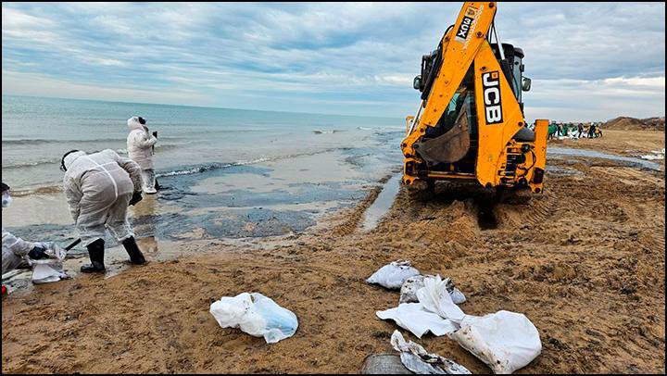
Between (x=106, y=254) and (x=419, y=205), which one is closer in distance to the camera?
(x=106, y=254)

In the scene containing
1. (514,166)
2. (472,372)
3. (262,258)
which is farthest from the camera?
(514,166)

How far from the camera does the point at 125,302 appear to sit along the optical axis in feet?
11.2

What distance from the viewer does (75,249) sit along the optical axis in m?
5.17

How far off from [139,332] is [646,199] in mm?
9005

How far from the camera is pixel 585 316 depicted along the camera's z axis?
311 cm

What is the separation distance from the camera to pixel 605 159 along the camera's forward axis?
1556 cm

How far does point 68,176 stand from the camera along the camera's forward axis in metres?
4.09

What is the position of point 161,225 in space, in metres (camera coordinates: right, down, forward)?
(-2.90, 0.63, 6.50)

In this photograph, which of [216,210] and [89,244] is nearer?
[89,244]

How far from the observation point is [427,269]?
4227 mm

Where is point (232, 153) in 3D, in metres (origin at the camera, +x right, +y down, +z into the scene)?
(-4.95, -1.71, 19.00)

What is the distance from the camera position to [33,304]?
348cm

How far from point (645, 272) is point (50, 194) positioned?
413 inches

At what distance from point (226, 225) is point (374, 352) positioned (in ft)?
14.6

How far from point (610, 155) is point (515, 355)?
19618 mm

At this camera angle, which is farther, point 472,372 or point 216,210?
point 216,210

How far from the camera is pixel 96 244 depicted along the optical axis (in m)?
4.28

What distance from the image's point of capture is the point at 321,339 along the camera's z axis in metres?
2.80

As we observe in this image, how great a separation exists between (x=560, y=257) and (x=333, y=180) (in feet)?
25.5

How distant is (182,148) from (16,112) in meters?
34.0

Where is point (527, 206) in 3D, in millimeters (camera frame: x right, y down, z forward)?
(3438, 320, 6836)

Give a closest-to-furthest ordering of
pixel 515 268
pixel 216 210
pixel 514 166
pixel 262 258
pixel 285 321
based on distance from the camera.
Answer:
pixel 285 321 → pixel 515 268 → pixel 262 258 → pixel 514 166 → pixel 216 210
